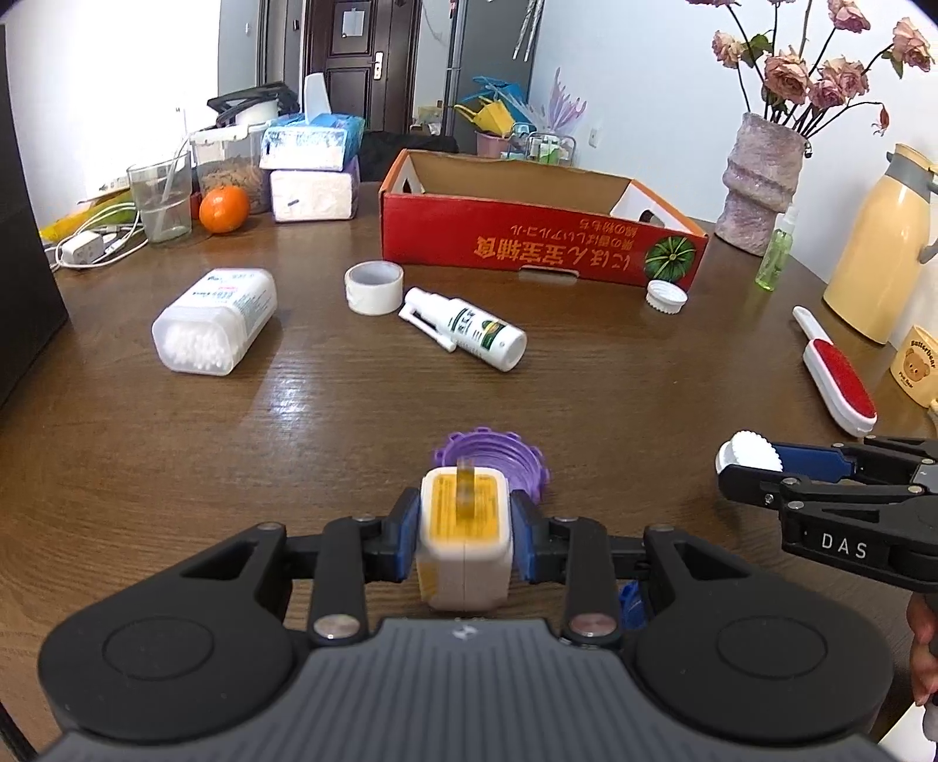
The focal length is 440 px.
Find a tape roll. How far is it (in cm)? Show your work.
Location: (373, 286)
Edges: (345, 288), (403, 288)
Size in pixels = 403 - 345 = 58 px
Real size ~ 4.4 cm
Depth = focal length * real size / size in pixels = 440 * 4.4 / 58 = 33.4 cm
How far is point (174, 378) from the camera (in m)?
0.25
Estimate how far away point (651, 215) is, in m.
0.49
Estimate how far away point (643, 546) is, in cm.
9.4
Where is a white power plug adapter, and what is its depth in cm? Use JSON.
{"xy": [464, 528], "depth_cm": 13.0}
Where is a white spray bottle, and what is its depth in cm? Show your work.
Location: (469, 332)
Edges: (451, 351), (474, 305)
Size in pixels = sqrt((474 - 451)**2 + (351 - 305)**2) = 51 px
Real size ~ 3.4 cm
Depth = focal length * real size / size in pixels = 440 * 3.4 / 51 = 29.3 cm
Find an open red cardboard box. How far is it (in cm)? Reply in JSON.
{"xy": [528, 241], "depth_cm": 38.1}
